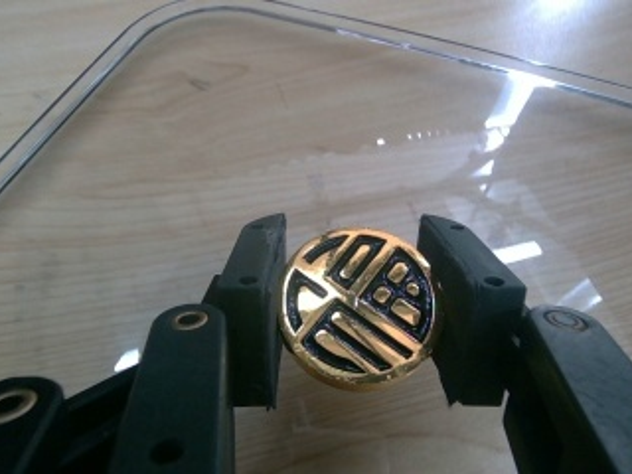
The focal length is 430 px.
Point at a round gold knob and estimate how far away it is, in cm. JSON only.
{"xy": [360, 320], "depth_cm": 8.2}
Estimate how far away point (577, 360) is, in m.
0.060
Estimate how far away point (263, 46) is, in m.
0.189
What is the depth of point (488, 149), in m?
0.162
